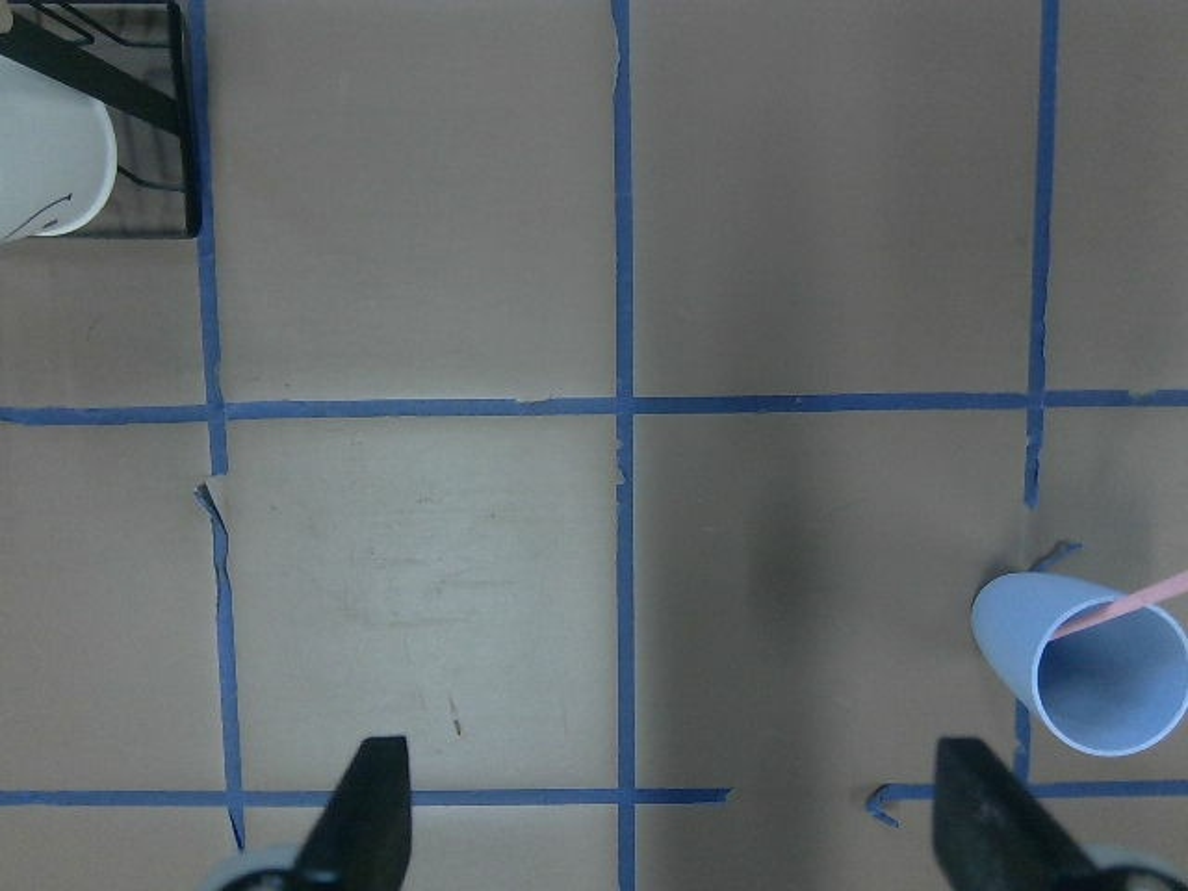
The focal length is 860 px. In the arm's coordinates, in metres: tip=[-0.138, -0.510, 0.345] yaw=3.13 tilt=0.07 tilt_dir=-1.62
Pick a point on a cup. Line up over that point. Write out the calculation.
Cup: pixel (56, 130)
Where the gripper would land: (623, 519)
Offset right in the image ≈ -0.252 m
Offset up in the image ≈ 0.197 m
Image right, in the arm's axes = (cos(yaw), sin(yaw)) = (cos(3.13), sin(3.13)) = (-1.000, 0.012)
Image up, in the arm's axes = (-sin(yaw), cos(yaw)) = (-0.012, -1.000)
Move = offset right × image right + offset up × image up = -0.252 × (-1.000, 0.012) + 0.197 × (-0.012, -1.000) = (0.250, -0.200) m
Target = tip + move = (-0.138, -0.510) + (0.250, -0.200) = (0.112, -0.710) m
Distance to move = √(0.250² + (-0.200)²) = 0.320 m
Lined up before the move (within 0.02 m)? 0.320 ≥ 0.02, so no
